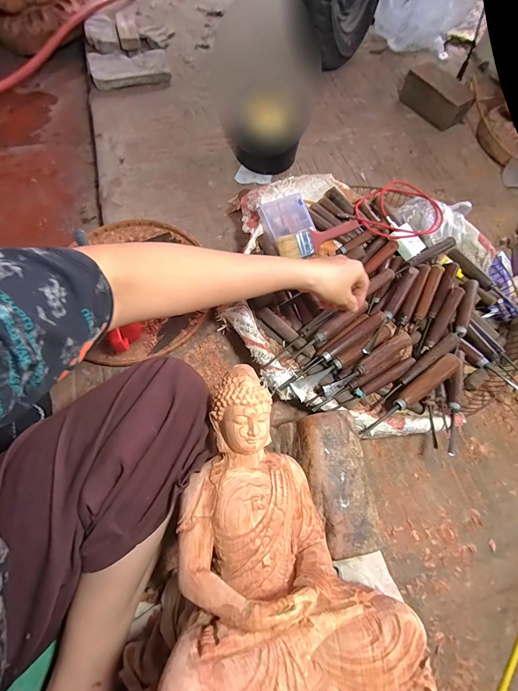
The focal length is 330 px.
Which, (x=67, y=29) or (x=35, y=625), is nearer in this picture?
(x=35, y=625)

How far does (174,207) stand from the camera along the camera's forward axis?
730 millimetres

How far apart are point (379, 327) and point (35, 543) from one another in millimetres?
496

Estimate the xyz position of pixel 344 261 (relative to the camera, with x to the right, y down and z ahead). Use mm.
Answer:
(106, -105, 410)

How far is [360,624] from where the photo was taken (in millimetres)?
267

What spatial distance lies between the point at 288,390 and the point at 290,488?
0.160 m

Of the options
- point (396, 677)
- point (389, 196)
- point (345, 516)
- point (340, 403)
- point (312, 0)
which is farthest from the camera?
point (312, 0)

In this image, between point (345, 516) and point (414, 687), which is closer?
point (414, 687)

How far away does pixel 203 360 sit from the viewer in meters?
0.567

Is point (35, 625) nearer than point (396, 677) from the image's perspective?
No

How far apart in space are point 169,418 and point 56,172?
0.815 m

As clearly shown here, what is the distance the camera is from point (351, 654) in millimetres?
253

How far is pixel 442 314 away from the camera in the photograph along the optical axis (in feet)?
1.788

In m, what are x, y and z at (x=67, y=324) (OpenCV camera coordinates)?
(-0.129, -0.015, 0.222)

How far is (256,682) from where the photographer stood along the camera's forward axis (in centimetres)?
22.7

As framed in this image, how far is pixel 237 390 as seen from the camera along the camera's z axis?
0.343 m

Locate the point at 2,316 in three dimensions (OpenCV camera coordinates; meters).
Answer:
(-0.140, -0.016, 0.179)

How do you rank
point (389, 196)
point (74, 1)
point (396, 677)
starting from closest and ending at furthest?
point (396, 677) → point (389, 196) → point (74, 1)

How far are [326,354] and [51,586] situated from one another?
41.0 cm

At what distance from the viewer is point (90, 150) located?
85.4 centimetres

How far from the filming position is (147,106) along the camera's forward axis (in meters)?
0.882

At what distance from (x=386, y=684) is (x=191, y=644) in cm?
15.1

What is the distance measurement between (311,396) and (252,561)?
22.6 centimetres
